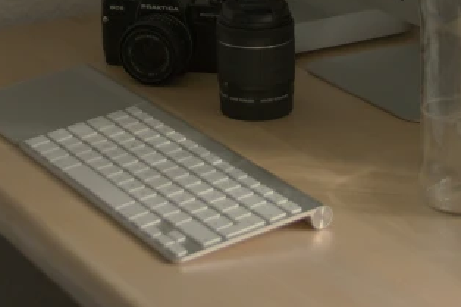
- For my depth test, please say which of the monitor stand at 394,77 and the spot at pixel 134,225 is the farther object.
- The more distant is the monitor stand at 394,77.
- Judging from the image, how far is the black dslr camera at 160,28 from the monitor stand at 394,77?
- It's about 0.6 feet.
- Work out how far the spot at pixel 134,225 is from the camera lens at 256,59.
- The distance is about 0.7 feet.
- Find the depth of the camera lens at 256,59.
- Looks like 5.7 feet.
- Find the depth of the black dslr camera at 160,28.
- It's roughly 6.0 feet from the lens.
